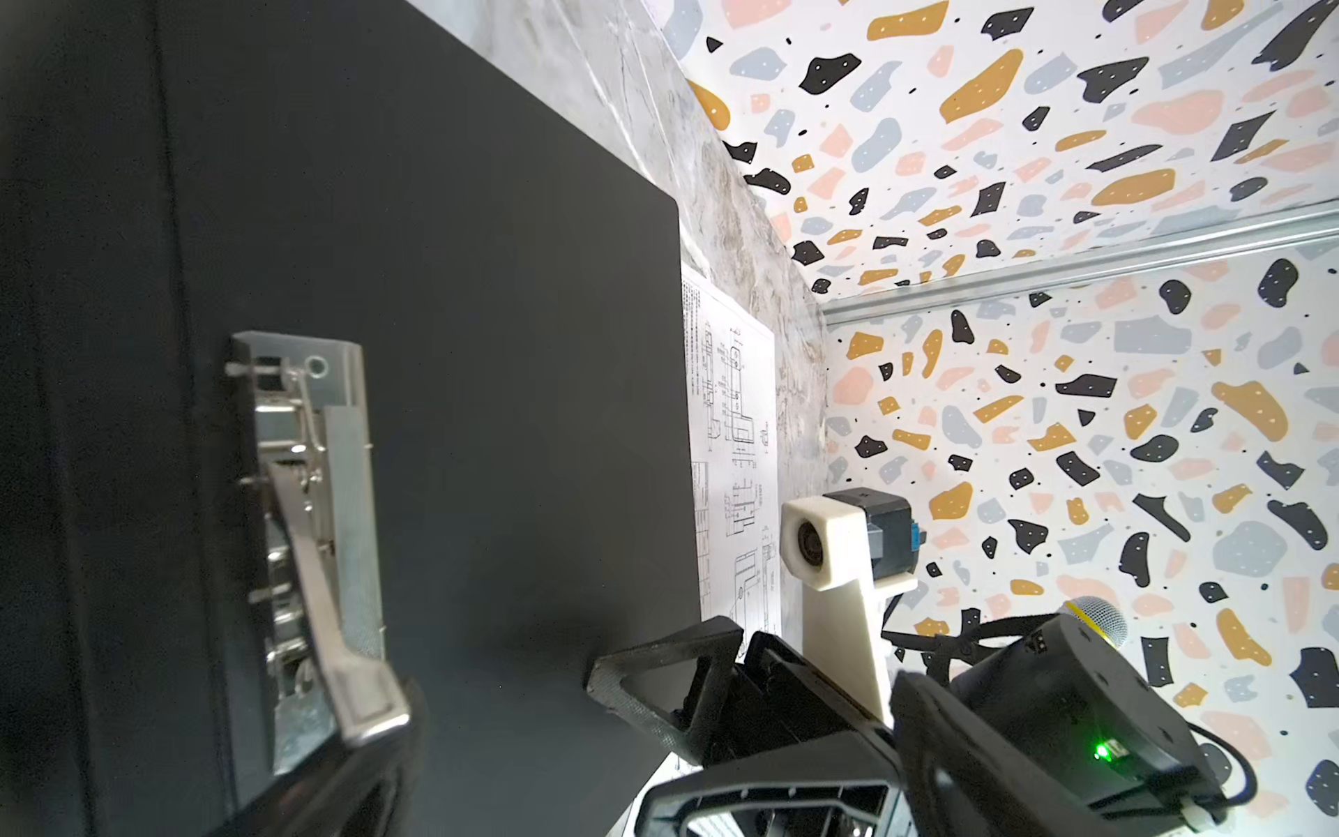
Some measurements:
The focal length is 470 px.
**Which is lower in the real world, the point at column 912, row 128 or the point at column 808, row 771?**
The point at column 808, row 771

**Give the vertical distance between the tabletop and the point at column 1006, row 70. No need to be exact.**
~20 centimetres

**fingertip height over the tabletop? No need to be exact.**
~9 centimetres

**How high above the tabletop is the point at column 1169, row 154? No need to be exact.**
~33 centimetres

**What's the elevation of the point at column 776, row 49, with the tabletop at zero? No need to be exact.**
~5 centimetres

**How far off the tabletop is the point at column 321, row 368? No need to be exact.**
~0 centimetres

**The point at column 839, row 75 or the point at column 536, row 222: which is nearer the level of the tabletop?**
The point at column 536, row 222

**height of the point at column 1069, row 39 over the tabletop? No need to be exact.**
~23 centimetres

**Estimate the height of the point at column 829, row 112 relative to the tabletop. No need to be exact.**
~7 centimetres

